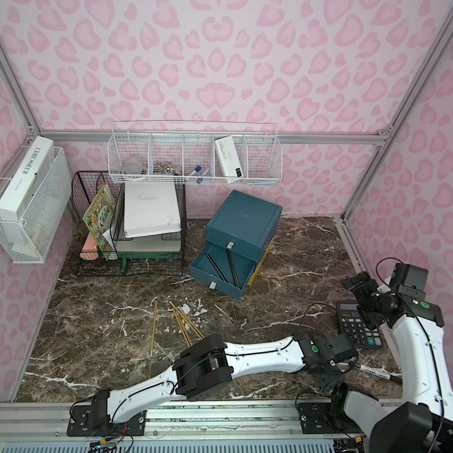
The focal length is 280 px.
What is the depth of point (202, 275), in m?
0.88
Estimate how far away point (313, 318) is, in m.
0.94
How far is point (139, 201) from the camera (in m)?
0.95
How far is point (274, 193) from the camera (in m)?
1.19
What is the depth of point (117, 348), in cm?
87.7
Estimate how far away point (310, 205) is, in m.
1.23
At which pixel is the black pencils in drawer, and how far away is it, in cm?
(220, 273), 95.1 cm
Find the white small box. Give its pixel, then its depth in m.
(225, 146), 0.926 m
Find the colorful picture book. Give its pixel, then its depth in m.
(98, 218), 1.000 m
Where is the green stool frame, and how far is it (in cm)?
(124, 256), 97.7 cm
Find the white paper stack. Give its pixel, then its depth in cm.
(151, 210), 90.7 cm
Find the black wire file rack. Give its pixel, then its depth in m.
(119, 228), 0.949 m
